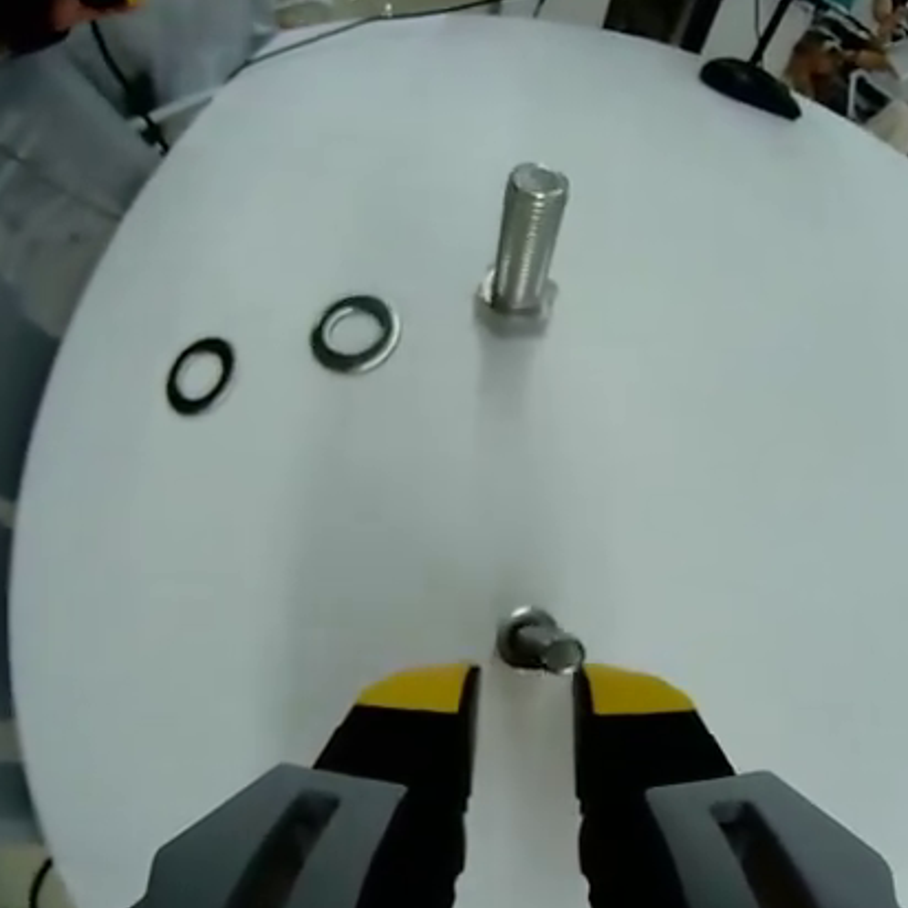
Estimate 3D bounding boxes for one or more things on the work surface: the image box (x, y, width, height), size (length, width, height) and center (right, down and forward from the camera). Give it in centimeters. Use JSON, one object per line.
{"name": "silver metal bolt", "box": [476, 163, 93, 172], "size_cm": [2.4, 2.3, 6.5], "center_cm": [2.2, -6.4, 14.8]}

